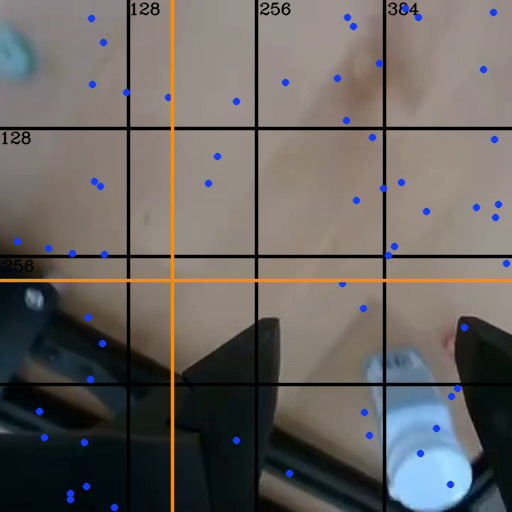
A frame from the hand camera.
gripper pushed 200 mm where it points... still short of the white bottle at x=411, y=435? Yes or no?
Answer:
No.
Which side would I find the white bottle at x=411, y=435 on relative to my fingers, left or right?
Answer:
Right.
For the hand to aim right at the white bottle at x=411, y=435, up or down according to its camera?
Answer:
Down.
